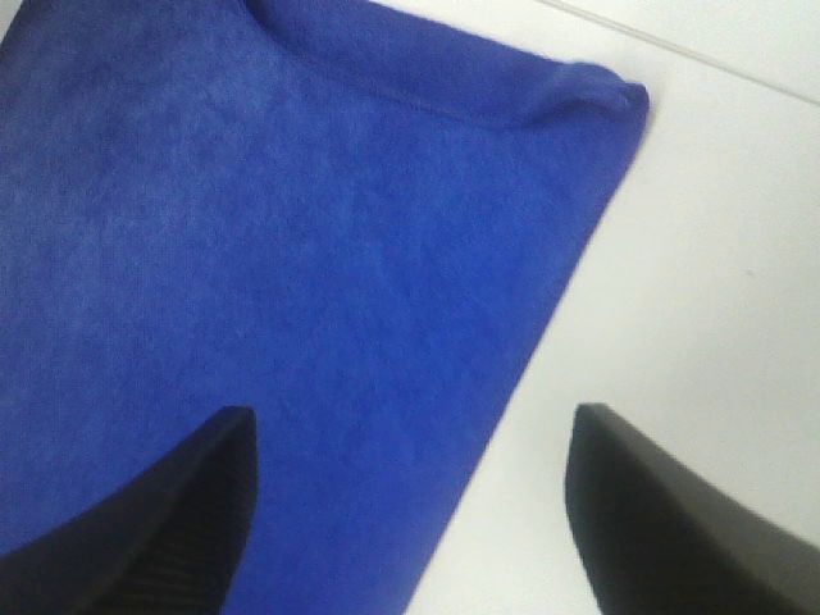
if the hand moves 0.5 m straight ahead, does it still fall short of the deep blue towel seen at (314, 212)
No
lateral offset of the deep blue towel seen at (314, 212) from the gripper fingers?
44 mm to the left.
